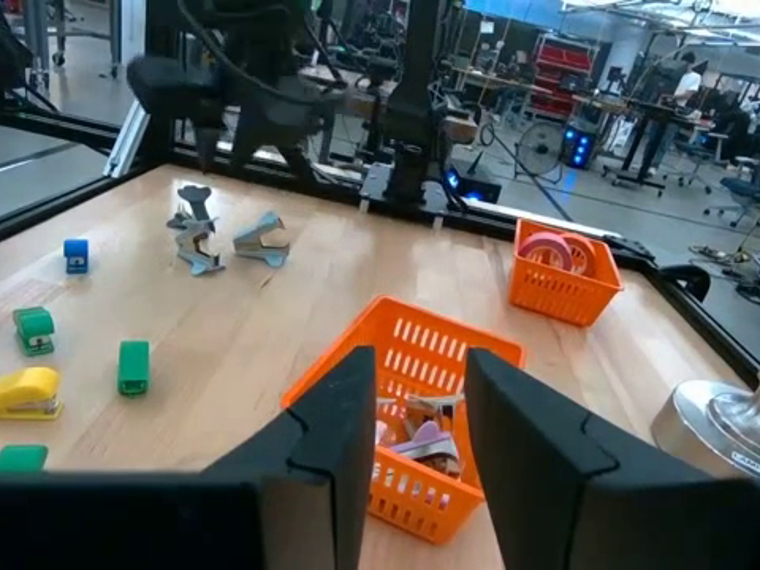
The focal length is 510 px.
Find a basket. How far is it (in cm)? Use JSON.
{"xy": [567, 295], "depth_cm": 52.2}
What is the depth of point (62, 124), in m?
0.729
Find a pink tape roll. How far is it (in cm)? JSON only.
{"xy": [543, 247], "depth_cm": 58.6}
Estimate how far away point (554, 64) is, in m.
3.709
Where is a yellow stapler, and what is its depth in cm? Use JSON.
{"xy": [16, 396], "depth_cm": 27.0}
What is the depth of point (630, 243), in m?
0.786
